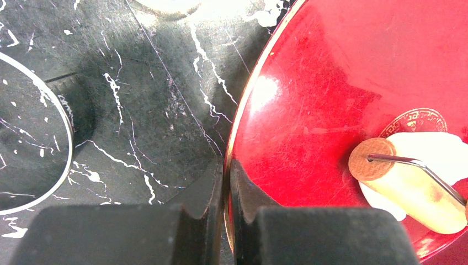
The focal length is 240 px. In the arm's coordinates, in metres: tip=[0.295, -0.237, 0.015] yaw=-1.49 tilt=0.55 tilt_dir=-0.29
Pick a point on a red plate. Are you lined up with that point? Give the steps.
Red plate: pixel (360, 77)
Going straight down, the gripper lands at: (225, 162)
Error right in the image ≈ 0.085 m
Error up in the image ≈ 0.051 m
Image right, in the arm's axes = (cos(yaw), sin(yaw)) = (cos(-1.49), sin(-1.49)) = (0.081, -0.997)
Image up, in the arm's axes = (-sin(yaw), cos(yaw)) = (0.997, 0.081)
Move = error right * image right + error up * image up = 0.085 * (0.081, -0.997) + 0.051 * (0.997, 0.081) = (0.058, -0.081) m
Goal = tip + move = (0.295, -0.237) + (0.058, -0.081) = (0.353, -0.318) m
Length of the move = sqrt(0.058^2 + (-0.081)^2) = 0.100 m
Lined up (within 0.02 m)? 0.100 >= 0.02, so no
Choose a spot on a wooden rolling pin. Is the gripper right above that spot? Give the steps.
Wooden rolling pin: pixel (397, 179)
Going straight down, the gripper lands at: (225, 162)
Error right in the image ≈ 0.103 m
Error up in the image ≈ -0.007 m
Image right, in the arm's axes = (cos(yaw), sin(yaw)) = (cos(-1.49), sin(-1.49)) = (0.081, -0.997)
Image up, in the arm's axes = (-sin(yaw), cos(yaw)) = (0.997, 0.081)
Move = error right * image right + error up * image up = 0.103 * (0.081, -0.997) + (-0.007) * (0.997, 0.081) = (0.001, -0.103) m
Goal = tip + move = (0.295, -0.237) + (0.001, -0.103) = (0.296, -0.340) m
Length of the move = sqrt(0.001^2 + (-0.103)^2) = 0.103 m
Lined up (within 0.02 m)? 0.103 >= 0.02, so no
